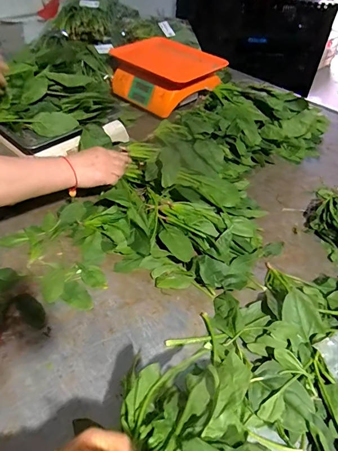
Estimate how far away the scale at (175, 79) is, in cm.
101.4
